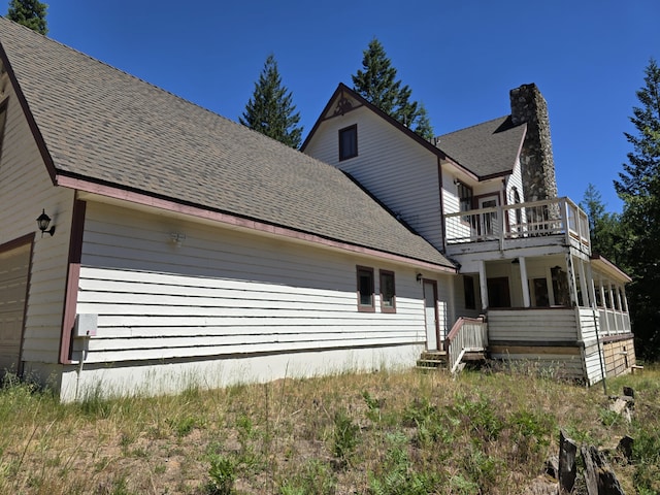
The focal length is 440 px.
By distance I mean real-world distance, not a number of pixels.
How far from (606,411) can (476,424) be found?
2.84 meters

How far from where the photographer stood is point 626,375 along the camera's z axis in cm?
1664

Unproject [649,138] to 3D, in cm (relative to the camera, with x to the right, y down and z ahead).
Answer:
(2364, -806, 3278)

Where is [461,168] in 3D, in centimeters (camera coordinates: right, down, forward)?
(513, -308, 1728)

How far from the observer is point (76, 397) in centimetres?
635

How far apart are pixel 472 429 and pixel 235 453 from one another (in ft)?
9.87

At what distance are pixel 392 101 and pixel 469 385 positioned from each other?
31570mm

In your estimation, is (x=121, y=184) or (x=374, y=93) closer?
(x=121, y=184)

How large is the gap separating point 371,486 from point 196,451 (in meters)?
2.00

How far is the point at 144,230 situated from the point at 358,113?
1384 centimetres

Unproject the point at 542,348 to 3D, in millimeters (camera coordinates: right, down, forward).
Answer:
(6529, 3083, 13570)

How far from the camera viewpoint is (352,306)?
12344 millimetres

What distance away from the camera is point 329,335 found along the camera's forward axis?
1138 centimetres

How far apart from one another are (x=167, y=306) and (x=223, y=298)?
4.15ft

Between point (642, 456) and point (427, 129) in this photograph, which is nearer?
point (642, 456)

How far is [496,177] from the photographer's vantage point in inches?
712

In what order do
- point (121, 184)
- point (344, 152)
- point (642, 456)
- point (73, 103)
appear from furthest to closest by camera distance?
1. point (344, 152)
2. point (73, 103)
3. point (121, 184)
4. point (642, 456)

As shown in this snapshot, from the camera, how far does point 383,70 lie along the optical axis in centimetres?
3762

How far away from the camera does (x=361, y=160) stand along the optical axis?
1947 centimetres

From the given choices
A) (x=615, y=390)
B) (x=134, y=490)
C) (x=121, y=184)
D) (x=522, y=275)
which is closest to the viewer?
(x=134, y=490)

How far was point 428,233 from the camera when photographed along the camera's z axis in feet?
55.8

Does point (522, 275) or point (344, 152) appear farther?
point (344, 152)

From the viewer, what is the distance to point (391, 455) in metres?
4.61
